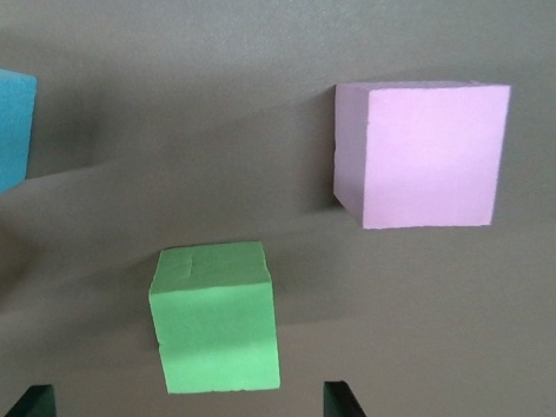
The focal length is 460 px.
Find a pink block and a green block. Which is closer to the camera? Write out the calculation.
Pink block: at (418, 144), depth: about 19.4 cm
Green block: at (211, 291), depth: about 21.8 cm
Comparison: 19.4 < 21.8
Closer: pink block
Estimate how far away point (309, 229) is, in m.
0.270
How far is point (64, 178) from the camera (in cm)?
25.9
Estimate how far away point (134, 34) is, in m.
0.235
